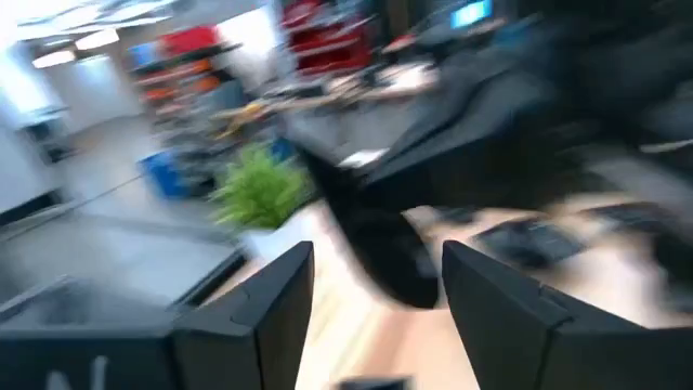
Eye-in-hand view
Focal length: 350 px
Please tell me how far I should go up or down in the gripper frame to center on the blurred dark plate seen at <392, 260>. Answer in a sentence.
The gripper-frame vertical offset from the gripper line to the blurred dark plate seen at <392, 260> comes out to 2.2 cm down.
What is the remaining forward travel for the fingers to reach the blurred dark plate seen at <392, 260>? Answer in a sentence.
Looking down the gripper's axis, the fingertips are behind the blurred dark plate seen at <392, 260> by 3.7 cm.
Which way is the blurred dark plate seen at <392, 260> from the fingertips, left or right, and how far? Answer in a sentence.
The left/right displacement of the blurred dark plate seen at <392, 260> relative to the tool tip is 0.8 cm right.
